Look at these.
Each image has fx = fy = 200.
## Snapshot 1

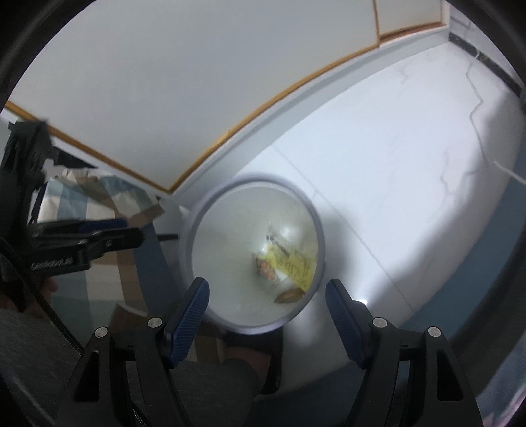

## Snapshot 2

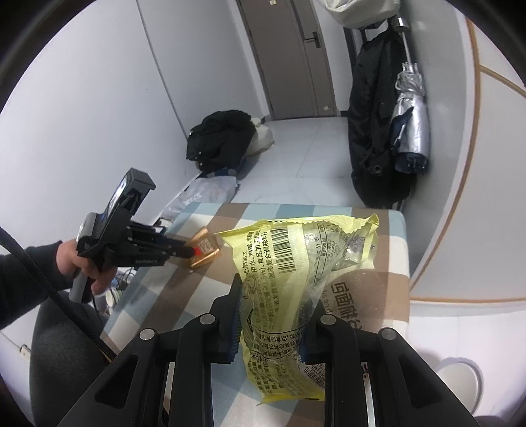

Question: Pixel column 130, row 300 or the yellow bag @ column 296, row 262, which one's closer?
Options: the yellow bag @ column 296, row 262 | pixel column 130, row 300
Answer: the yellow bag @ column 296, row 262

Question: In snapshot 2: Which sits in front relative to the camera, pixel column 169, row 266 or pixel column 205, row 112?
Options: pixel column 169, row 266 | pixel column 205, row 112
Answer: pixel column 169, row 266

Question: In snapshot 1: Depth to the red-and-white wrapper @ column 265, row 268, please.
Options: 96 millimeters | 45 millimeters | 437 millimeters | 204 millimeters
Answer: 437 millimeters

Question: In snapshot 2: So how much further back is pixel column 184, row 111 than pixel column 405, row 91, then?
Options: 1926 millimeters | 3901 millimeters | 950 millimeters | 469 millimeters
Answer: 950 millimeters

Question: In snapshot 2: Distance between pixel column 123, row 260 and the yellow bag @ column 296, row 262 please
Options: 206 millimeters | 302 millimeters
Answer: 206 millimeters

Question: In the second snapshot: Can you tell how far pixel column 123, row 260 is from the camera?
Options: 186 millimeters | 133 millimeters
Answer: 186 millimeters

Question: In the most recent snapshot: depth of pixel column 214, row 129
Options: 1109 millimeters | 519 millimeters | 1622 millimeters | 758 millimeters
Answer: 1109 millimeters

